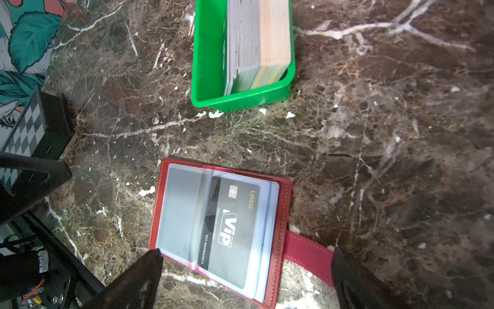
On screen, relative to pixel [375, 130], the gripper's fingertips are lower.
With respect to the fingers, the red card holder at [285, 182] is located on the right.
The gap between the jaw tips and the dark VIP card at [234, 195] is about 74 mm.
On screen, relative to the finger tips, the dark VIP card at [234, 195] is higher.
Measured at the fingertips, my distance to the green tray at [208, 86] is 149 mm.
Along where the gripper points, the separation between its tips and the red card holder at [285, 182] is 65 mm.
